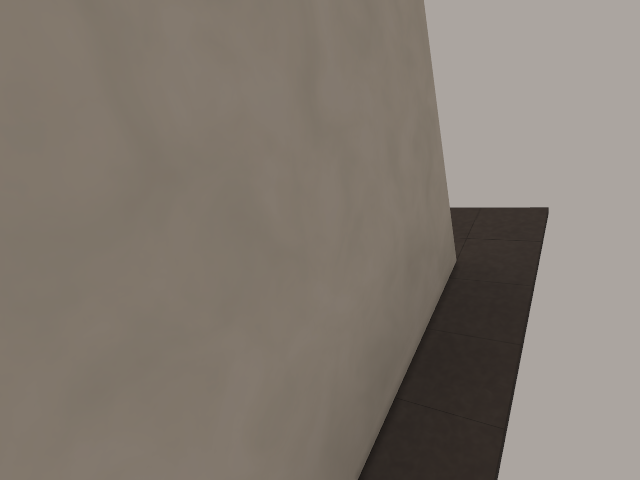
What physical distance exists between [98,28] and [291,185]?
613 mm

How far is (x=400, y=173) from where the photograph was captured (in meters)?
1.874

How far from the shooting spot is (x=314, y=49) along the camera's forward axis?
125.5 centimetres

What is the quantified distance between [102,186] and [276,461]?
937 mm

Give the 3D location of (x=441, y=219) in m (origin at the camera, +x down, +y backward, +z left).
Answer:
(-0.127, -2.439, -0.754)

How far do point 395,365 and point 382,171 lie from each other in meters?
0.946

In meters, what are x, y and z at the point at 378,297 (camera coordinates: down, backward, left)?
(0.254, -1.734, -0.258)

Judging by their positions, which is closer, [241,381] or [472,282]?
[241,381]

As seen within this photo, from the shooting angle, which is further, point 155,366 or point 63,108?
point 155,366

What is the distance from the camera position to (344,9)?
1.393 m

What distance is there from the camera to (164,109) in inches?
32.44

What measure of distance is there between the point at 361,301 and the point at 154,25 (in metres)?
1.171

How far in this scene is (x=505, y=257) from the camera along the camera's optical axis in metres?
2.656

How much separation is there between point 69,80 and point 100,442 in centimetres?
66.0

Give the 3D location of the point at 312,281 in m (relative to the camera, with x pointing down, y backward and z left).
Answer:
(0.138, -1.304, 0.025)

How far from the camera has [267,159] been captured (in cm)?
109.5

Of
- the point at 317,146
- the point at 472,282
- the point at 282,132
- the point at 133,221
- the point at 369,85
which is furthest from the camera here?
the point at 472,282

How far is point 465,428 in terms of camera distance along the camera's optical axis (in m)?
1.713

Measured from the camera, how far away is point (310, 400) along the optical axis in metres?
1.327

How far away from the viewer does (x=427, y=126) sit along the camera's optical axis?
2.154 m

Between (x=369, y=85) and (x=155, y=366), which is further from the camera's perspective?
(x=369, y=85)

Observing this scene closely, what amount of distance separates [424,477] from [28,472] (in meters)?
1.420

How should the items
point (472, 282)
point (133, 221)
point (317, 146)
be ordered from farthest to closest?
point (472, 282) → point (317, 146) → point (133, 221)
